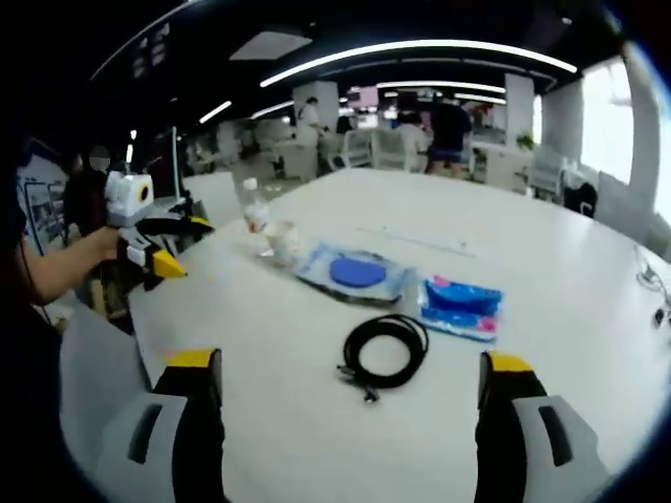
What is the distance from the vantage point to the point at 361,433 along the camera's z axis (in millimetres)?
183

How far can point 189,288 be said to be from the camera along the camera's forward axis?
415mm

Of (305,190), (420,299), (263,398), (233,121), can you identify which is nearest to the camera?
(263,398)

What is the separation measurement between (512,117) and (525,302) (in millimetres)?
5338

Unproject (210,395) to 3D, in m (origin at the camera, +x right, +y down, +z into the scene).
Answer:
(-0.053, 0.055, 0.063)

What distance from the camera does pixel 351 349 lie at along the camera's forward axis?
27.3 cm

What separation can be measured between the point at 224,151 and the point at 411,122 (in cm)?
437.7

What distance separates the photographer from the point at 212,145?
4207 millimetres

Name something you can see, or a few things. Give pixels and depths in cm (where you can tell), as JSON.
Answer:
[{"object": "packet", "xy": [461, 305], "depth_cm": 29.4}, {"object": "cable", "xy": [386, 351]}]

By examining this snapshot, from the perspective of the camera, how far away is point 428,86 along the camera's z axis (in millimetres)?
3772

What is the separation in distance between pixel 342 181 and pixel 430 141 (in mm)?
2061

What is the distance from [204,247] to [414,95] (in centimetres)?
328.0

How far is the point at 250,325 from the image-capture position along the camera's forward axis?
1.067ft

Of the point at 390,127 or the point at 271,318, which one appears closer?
the point at 271,318

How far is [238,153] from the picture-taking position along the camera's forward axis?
4.609 meters

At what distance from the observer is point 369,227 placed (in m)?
0.560

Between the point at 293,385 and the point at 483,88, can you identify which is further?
the point at 483,88

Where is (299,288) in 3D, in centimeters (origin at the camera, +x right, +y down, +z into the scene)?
(-8.4, 6.0, 39.4)
